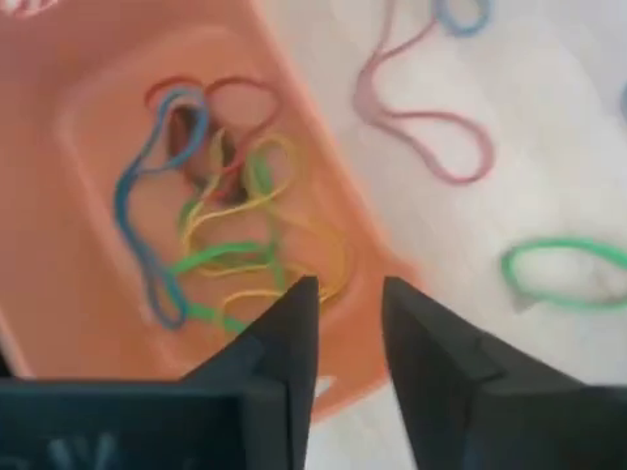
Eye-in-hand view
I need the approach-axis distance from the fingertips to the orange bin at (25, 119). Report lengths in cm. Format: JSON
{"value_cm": 11.9}

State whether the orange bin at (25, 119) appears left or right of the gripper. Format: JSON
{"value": "left"}

